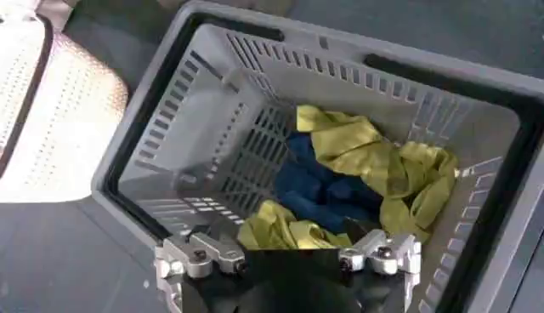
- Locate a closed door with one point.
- no closed door in this image
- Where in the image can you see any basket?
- (170, 145)
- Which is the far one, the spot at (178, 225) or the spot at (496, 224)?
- the spot at (178, 225)
